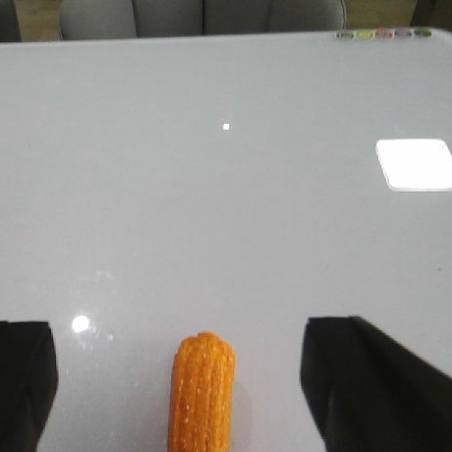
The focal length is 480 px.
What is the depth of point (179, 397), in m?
0.340
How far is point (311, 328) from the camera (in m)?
0.108
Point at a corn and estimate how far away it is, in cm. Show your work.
Position in the image: (200, 413)
Edges: (171, 401), (231, 404)
Apparent size = √((231 − 171)² + (404 − 401)²) = 60 px
True size ≈ 4.2 cm
Distance from the camera = focal length × true size / apparent size = 480 × 4.2 / 60 = 33.6 cm
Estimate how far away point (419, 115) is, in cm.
59.7
